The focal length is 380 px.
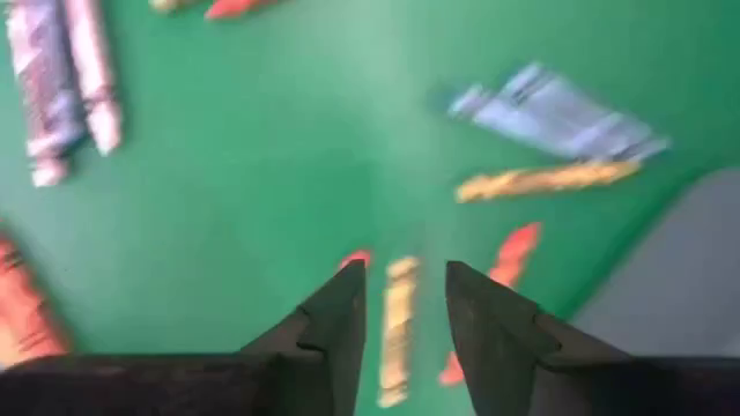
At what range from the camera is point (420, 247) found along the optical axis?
7.25 inches

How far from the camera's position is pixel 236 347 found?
0.618ft

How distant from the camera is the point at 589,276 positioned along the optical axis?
195 millimetres

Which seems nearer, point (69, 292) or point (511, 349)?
point (511, 349)

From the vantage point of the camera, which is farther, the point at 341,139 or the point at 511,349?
the point at 341,139

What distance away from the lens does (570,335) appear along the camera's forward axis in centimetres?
6.3

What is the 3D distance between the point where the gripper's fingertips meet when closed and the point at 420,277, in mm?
80

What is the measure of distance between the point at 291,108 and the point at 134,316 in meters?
0.127

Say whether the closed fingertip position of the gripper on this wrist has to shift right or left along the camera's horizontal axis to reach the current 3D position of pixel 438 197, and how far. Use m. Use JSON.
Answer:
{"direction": "right", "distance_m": 0.021}

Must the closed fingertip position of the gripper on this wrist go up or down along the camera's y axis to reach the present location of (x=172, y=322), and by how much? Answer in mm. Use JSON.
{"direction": "down", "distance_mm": 36}

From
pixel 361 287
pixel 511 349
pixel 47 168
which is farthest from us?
pixel 47 168

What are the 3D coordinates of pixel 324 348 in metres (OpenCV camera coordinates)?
(-0.008, 0.022, 0.059)

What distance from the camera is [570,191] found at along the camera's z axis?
184 millimetres

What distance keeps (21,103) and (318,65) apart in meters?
0.128

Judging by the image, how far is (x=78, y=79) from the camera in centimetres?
15.7

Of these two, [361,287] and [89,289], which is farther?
[89,289]

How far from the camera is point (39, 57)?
150mm

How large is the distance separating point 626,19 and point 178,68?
0.203 meters

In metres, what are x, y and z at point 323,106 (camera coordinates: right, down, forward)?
(-0.023, -0.047, 0.168)

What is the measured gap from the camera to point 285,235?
179 millimetres

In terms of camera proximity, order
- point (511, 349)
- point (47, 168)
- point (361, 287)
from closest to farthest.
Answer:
point (511, 349)
point (361, 287)
point (47, 168)

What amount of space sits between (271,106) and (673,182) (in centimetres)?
20.1

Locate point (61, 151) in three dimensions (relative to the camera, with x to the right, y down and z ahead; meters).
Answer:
(-0.136, -0.026, 0.162)

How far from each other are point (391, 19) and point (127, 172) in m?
0.136

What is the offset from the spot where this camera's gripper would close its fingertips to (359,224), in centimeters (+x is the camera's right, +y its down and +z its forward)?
(-1.7, -1.3, 7.1)

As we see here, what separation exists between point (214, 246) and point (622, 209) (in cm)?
20.3

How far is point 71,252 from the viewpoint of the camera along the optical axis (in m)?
0.173
